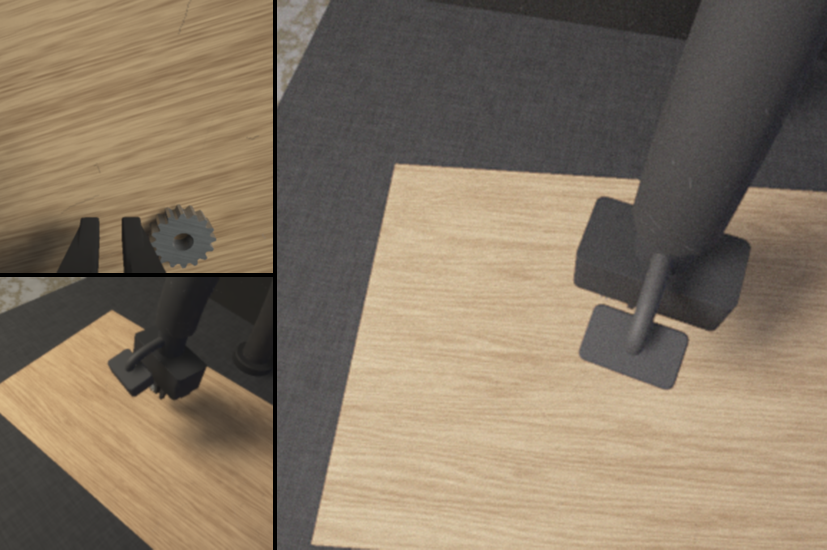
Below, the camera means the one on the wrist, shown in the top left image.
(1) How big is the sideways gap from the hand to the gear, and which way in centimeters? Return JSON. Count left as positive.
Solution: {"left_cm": -3.4}
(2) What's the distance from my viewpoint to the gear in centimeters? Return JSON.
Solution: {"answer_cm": 12.9}
